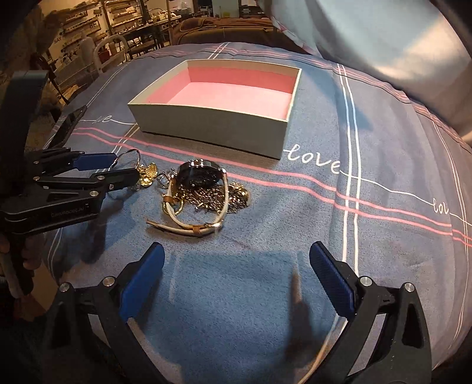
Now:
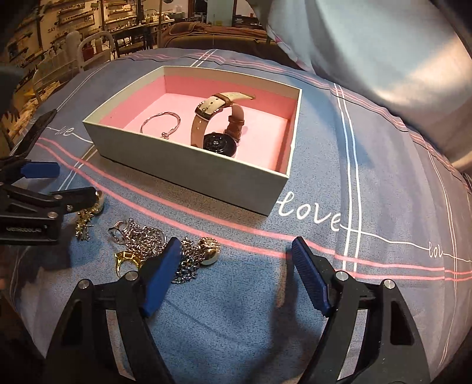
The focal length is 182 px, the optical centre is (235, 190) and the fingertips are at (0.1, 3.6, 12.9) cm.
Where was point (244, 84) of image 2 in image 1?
[254, 69]
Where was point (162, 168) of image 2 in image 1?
[196, 132]
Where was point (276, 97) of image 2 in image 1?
[281, 77]
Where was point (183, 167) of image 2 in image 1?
[213, 127]
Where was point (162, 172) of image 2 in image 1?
[195, 135]
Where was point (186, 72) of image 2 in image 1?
[206, 63]
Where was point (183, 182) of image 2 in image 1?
[212, 140]
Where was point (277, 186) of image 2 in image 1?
[280, 131]
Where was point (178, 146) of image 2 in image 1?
[208, 111]
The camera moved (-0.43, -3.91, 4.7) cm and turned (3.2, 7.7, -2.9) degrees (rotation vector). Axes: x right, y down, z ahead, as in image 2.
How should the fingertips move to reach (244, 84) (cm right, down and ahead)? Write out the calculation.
In image 1: (254, 69)
Lens distortion: too large to triangulate
Depth by eye ≈ 19.9 cm
Right of the camera ≈ 1.1 cm
Down from the camera ≈ -13.4 cm
From the fingertips = (right, down, depth) - fingertips = (1.1, -13.4, 19.9) - (0.1, 3.6, 12.9) = (1.0, -17.0, 7.0) cm
Between the fingers? no
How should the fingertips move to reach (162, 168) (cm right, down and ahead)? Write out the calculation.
In image 1: (196, 132)
Lens distortion: too large to triangulate
Depth by eye ≈ 13.9 cm
Right of the camera ≈ -6.0 cm
Down from the camera ≈ -1.8 cm
From the fingertips = (right, down, depth) - fingertips = (-6.0, -1.8, 13.9) - (0.1, 3.6, 12.9) = (-6.1, -5.4, 1.0) cm
Between the fingers? no
